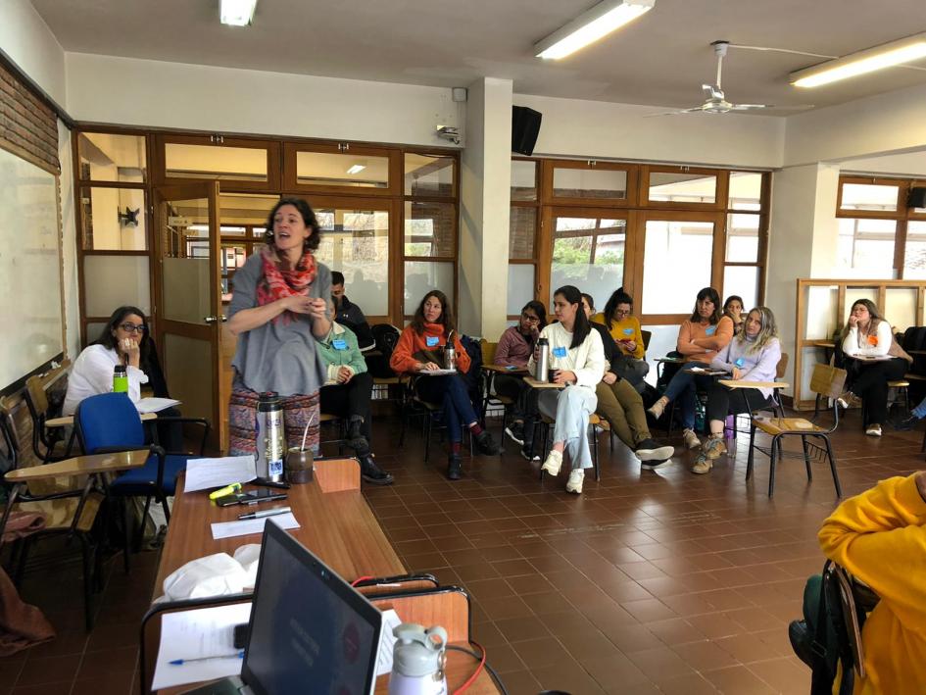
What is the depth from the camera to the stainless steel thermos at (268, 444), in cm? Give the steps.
Edge pixels: (270, 392), (270, 483)
Real size across the view ≈ 30.0 cm
Size in pixels = 483 - 392 = 91 px
Focal length ≈ 690 px
Depth = focal length × real size / size in pixels = 690 × 30.0 / 91 = 227.5 cm
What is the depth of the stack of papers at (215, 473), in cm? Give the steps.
Edge pixels: (184, 477), (256, 468)
Real size across the view ≈ 23.8 cm
Size in pixels = √((256 - 184)² + (477 - 468)²) = 73 px
Depth = focal length × real size / size in pixels = 690 × 23.8 / 73 = 225.0 cm
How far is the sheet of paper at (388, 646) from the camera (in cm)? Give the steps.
Edge pixels: (392, 608), (385, 674)
Real size across the view ≈ 12.0 cm
Size in pixels = √((392 - 385)² + (674 - 608)²) = 66 px
Depth = focal length × real size / size in pixels = 690 × 12.0 / 66 = 125.5 cm
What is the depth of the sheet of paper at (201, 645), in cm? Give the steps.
Edge pixels: (152, 688), (251, 603)
Real size across the view ≈ 24.9 cm
Size in pixels = √((251 - 152)² + (688 - 603)²) = 130 px
Depth = focal length × real size / size in pixels = 690 × 24.9 / 130 = 132.2 cm
